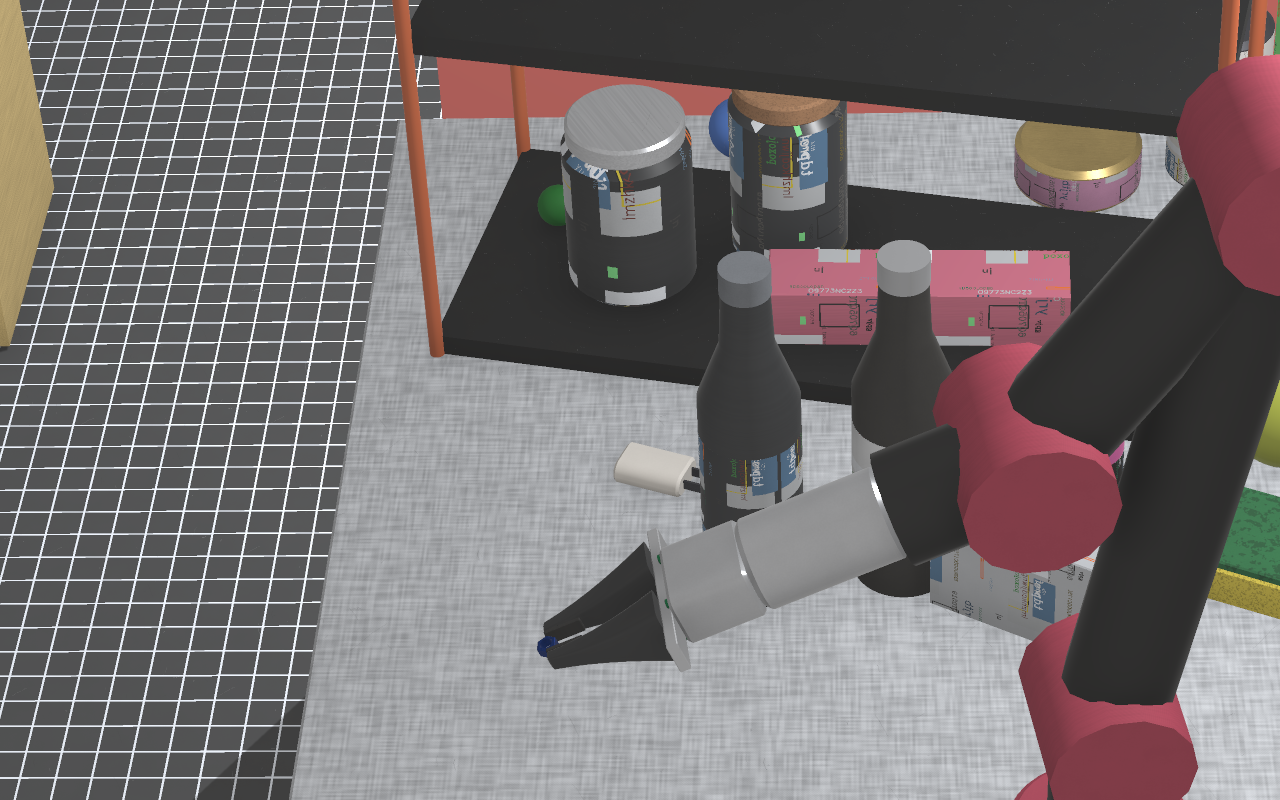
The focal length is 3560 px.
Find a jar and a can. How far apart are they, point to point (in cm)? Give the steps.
Jar: pixel (628, 195), depth ≈ 223.9 cm
Can: pixel (1076, 165), depth ≈ 236.6 cm
Difference in the image plane ≈ 29.8 cm
Depth difference = 236.6 − 223.9 = 12.7 cm
Straight-line distance = √(difference in the image plane² + depth difference²) = √(29.8² + 12.7²) = 32.4 cm
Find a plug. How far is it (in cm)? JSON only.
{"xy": [656, 470], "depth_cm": 217.7}
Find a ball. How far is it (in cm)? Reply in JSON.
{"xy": [552, 205], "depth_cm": 235.6}
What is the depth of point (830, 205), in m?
2.294
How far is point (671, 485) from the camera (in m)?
2.172
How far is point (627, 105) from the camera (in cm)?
226.1
